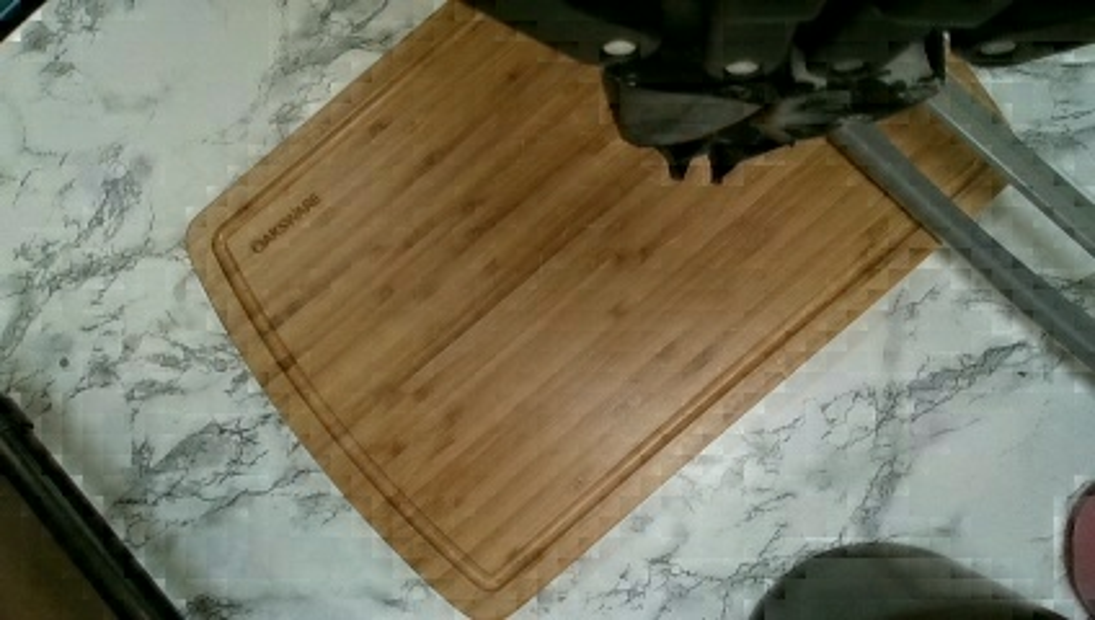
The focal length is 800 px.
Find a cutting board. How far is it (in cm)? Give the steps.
Pixel: (515, 311)
Endpoints: (377, 65), (704, 444)
Size in pixels = √((704 - 377)² + (444 - 65)²) = 501 px
Physical size ≈ 29.7 cm
Depth = focal length × physical size / size in pixels = 800 × 29.7 / 501 = 47.4 cm
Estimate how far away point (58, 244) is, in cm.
50.1
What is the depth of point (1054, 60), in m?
0.460
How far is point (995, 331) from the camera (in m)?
0.445
